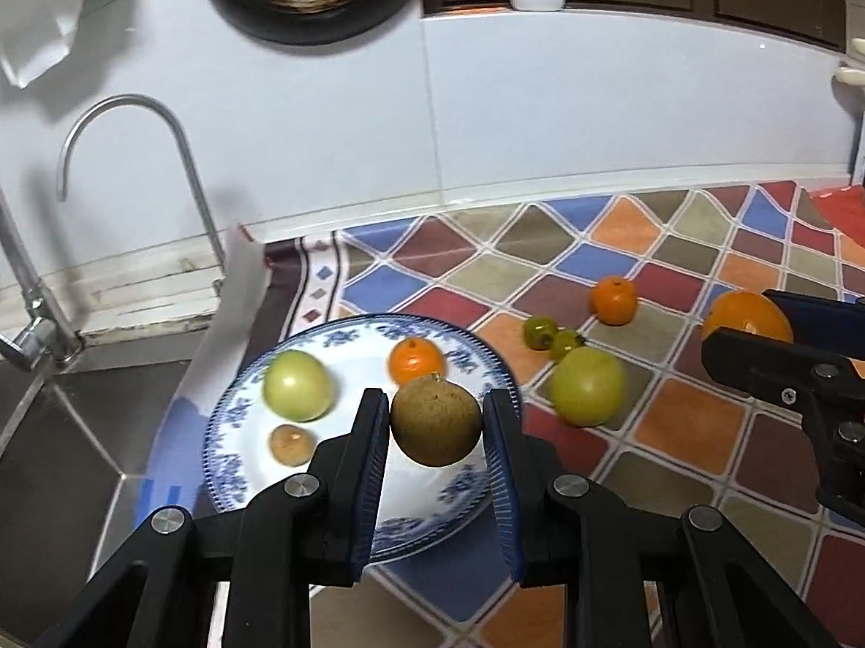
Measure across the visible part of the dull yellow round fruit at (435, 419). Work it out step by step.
Real size ≈ 2.4 cm
Edge pixels: (415, 460), (454, 383)
Apparent size = √((454 − 415)² + (460 − 383)²) = 86 px
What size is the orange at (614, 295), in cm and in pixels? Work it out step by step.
Real size ≈ 4.1 cm
Edge pixels: (614, 275), (614, 325)
Apparent size = 325 − 275 = 50 px
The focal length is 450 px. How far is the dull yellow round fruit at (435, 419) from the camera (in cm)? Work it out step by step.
Depth = focal length × real size ÷ apparent size = 450 × 2.4 ÷ 86 = 12.6 cm
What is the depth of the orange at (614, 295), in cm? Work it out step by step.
Depth = focal length × real size ÷ apparent size = 450 × 4.1 ÷ 50 = 36.9 cm
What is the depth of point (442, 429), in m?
0.113
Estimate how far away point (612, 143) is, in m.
0.473
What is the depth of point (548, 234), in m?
0.479
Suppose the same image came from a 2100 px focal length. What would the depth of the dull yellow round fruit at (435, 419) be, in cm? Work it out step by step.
Depth = focal length × real size ÷ apparent size = 2100 × 2.4 ÷ 86 = 58.6 cm
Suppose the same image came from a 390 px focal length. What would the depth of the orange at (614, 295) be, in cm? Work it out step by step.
Depth = focal length × real size ÷ apparent size = 390 × 4.1 ÷ 50 = 32.0 cm
